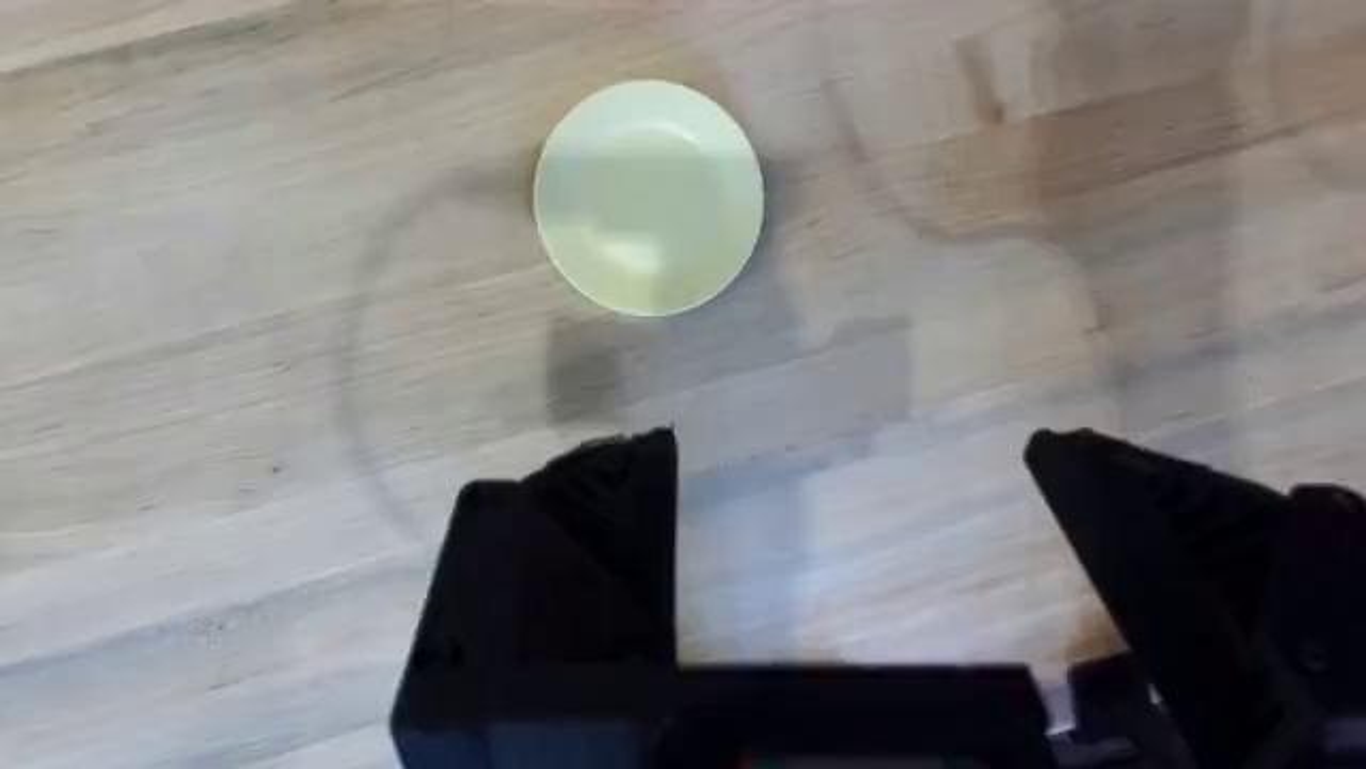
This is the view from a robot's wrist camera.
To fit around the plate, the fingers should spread 4.6 inches.
